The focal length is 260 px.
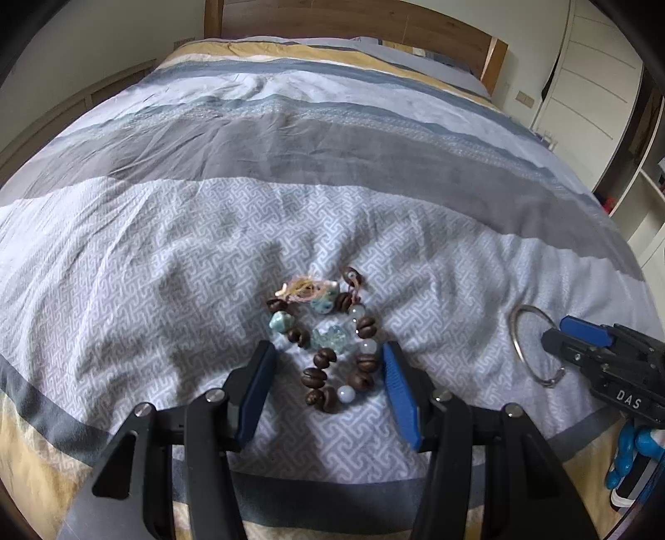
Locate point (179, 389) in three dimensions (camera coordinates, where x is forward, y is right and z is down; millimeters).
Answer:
(89, -64, 47)

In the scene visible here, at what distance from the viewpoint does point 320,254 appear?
5.59 inches

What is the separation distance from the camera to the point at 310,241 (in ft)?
0.481

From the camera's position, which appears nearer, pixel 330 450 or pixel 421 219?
pixel 330 450

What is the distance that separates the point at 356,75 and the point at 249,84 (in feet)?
1.191

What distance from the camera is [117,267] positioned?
0.365 ft

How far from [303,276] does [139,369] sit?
9.5 cm

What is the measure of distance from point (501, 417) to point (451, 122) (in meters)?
0.509

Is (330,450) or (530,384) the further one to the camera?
(530,384)

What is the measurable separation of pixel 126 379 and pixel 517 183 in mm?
437

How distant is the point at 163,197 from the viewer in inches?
5.98

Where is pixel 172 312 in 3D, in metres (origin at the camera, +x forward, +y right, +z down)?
(0.106, -0.075, 0.016)

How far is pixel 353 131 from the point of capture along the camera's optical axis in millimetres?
257

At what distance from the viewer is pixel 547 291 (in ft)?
0.533

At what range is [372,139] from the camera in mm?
251

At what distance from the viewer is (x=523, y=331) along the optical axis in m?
0.138

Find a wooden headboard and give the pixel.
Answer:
(353,25)

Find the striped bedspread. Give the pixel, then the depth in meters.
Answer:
(290, 175), 0.182 meters

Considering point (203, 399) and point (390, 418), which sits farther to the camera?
point (390, 418)

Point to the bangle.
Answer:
(536,344)
